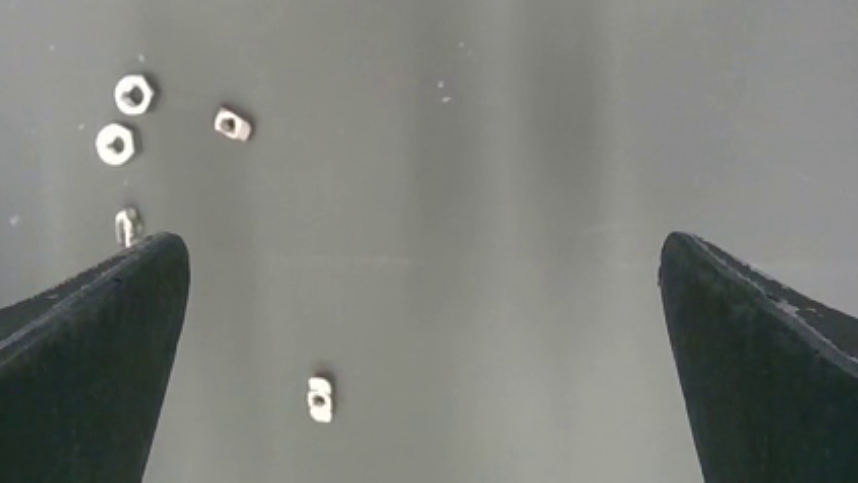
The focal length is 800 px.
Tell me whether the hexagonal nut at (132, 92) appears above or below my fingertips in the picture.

above

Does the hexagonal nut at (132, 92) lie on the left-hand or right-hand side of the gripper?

left

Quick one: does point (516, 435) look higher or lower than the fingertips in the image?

lower

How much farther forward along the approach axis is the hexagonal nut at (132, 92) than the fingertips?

around 11.9 centimeters

